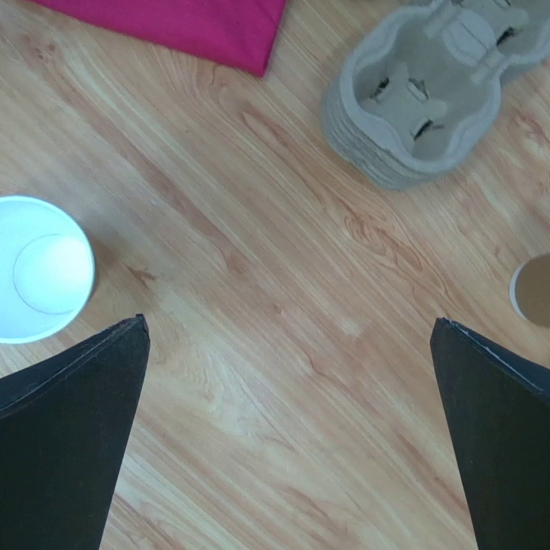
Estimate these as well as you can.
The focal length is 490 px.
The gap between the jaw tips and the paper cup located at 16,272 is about 12.0 inches.
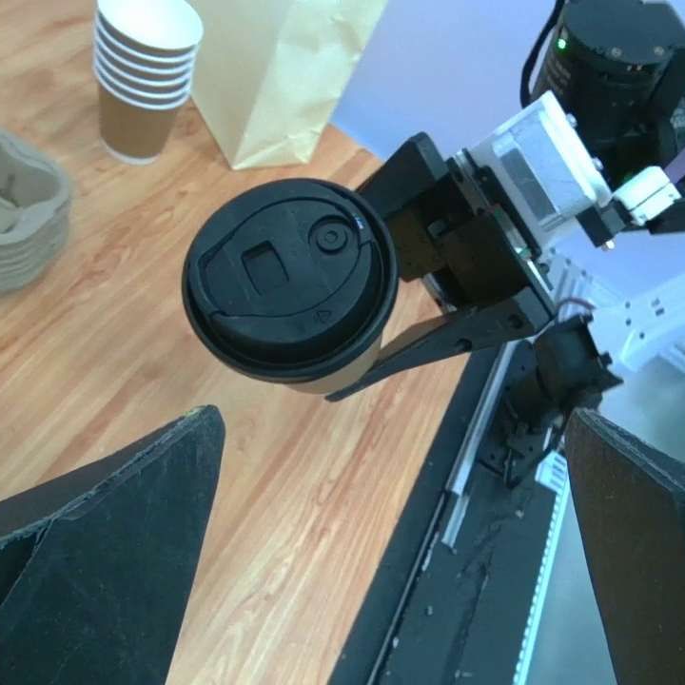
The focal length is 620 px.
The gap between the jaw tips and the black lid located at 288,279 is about 4.4 inches.
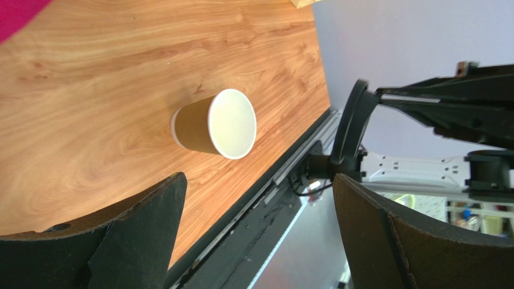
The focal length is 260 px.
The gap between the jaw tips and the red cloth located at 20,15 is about 10.0 inches.
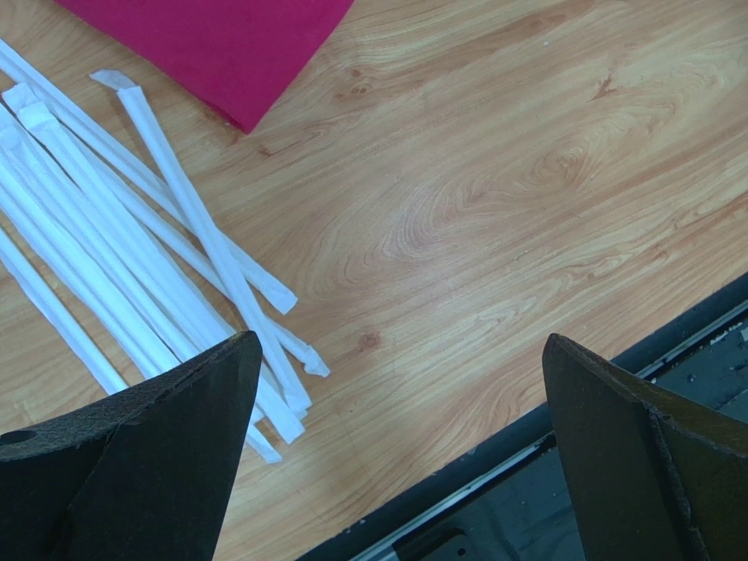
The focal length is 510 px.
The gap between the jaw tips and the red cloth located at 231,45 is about 9.0 inches.
